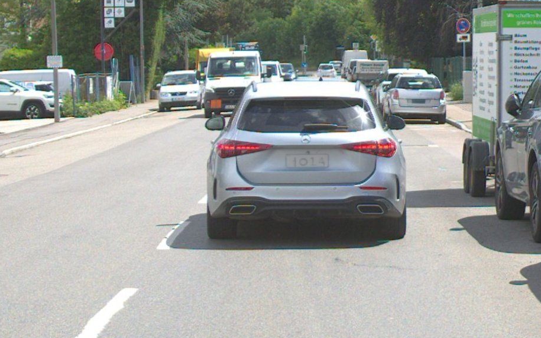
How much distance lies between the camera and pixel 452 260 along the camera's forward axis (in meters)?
16.9

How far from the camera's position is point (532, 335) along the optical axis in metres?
12.2

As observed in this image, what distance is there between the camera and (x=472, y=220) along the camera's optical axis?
2121cm

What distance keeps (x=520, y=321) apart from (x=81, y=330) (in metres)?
2.78

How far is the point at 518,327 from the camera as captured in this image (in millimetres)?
12471

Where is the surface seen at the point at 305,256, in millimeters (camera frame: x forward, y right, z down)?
(17295, 295, 739)

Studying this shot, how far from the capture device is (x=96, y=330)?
40.7 ft

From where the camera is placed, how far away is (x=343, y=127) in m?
17.3

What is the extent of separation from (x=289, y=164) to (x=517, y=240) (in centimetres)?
281

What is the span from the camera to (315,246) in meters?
18.2

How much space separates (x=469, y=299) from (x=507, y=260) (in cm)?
267

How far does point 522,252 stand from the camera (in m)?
17.6

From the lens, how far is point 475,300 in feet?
46.1

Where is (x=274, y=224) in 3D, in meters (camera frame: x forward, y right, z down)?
(17.44, 0.04, 0.47)

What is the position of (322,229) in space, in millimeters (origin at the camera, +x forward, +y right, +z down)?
(18225, 467, 540)
